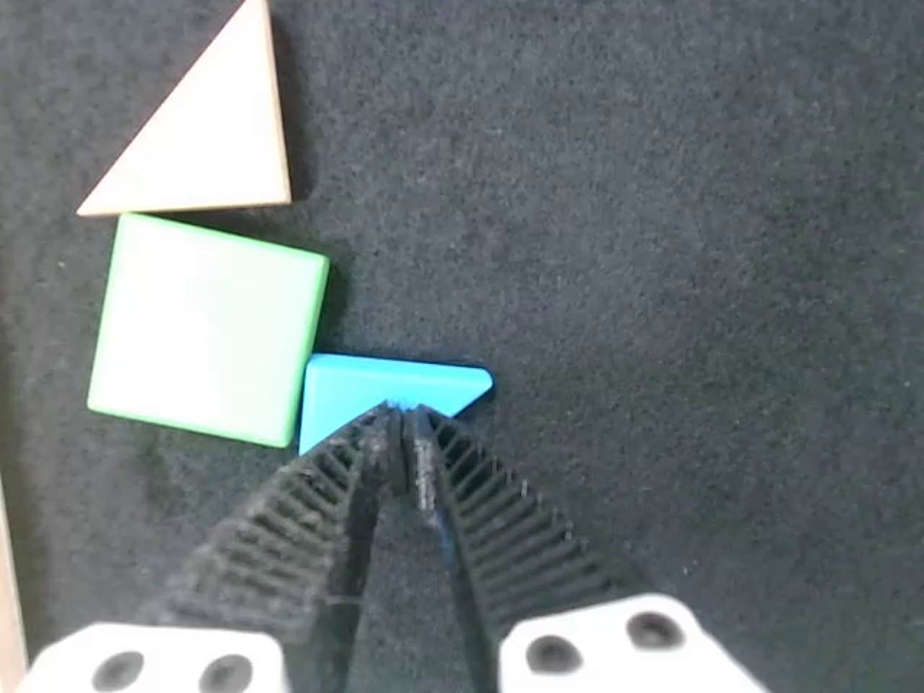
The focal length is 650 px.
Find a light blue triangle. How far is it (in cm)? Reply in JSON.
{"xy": [417, 383], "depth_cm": 12.5}
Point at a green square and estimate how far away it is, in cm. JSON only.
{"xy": [211, 331], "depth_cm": 11.8}
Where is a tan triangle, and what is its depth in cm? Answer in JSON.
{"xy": [201, 139], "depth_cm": 11.7}
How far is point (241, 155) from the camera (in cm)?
11.7
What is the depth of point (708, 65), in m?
0.128
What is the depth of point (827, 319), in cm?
13.6
